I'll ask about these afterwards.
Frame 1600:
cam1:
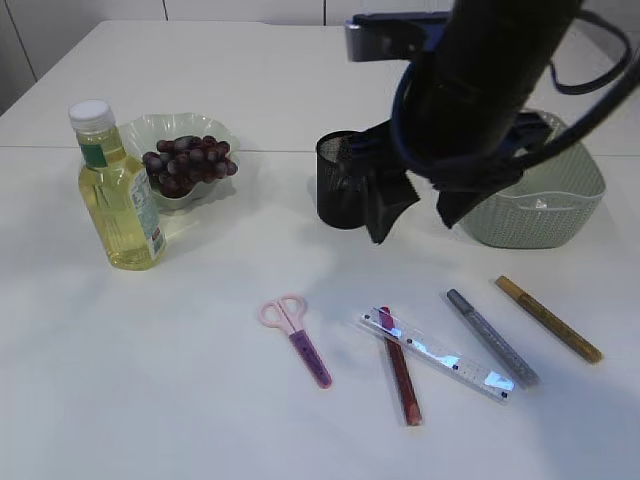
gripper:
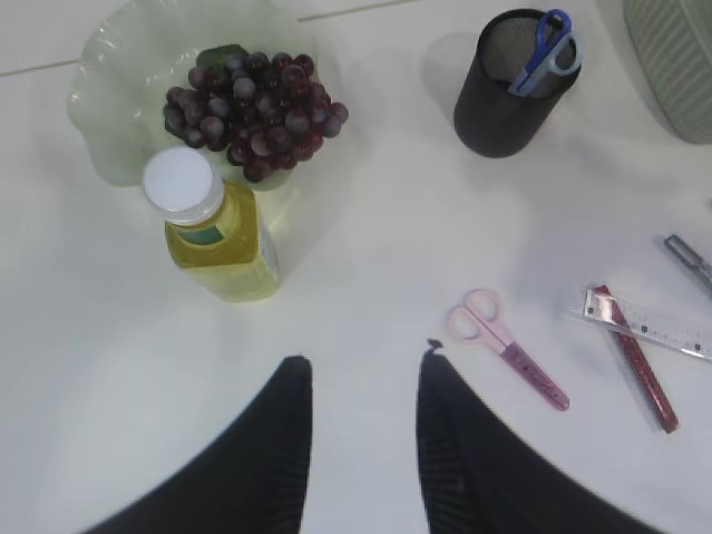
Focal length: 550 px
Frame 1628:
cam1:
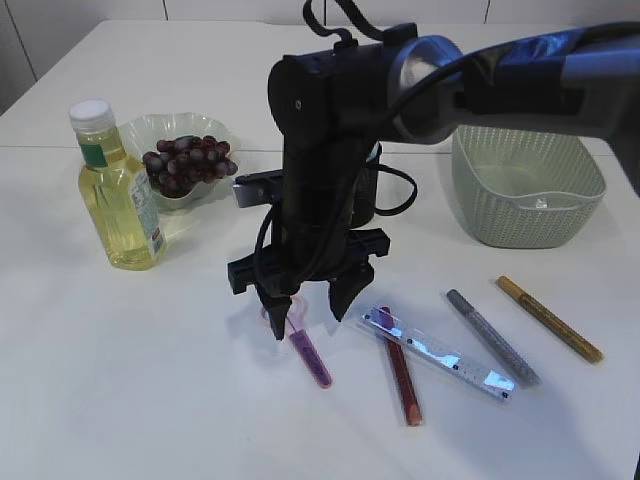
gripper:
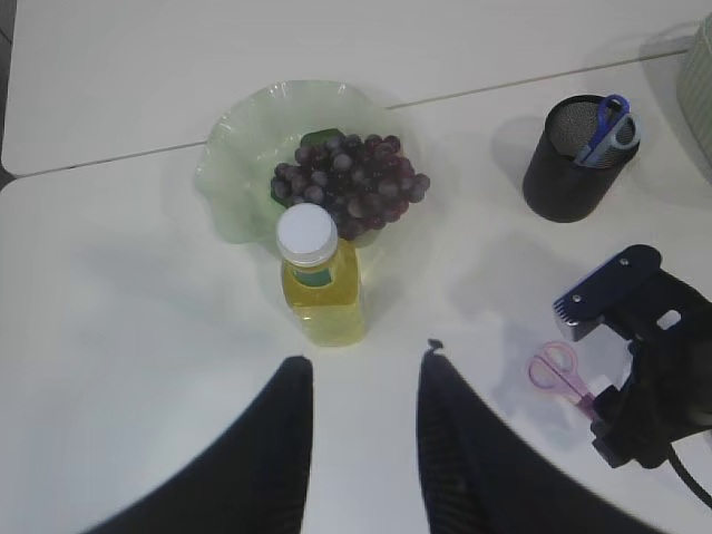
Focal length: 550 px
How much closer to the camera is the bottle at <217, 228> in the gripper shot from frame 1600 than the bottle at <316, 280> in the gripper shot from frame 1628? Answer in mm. 73 mm
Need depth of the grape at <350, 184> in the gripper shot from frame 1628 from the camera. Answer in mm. around 539 mm
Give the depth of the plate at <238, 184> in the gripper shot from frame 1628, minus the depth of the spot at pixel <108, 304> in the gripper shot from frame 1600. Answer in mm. 113 mm
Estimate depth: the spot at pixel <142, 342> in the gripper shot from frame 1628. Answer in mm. around 560 mm
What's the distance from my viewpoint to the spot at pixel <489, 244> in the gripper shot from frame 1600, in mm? around 500 mm
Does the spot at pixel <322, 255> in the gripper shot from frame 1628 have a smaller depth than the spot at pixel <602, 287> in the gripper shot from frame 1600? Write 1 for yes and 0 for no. 1
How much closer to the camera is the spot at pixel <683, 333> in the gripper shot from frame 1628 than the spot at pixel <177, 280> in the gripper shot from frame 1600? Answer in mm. 160 mm
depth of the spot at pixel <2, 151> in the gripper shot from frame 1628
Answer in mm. around 667 mm
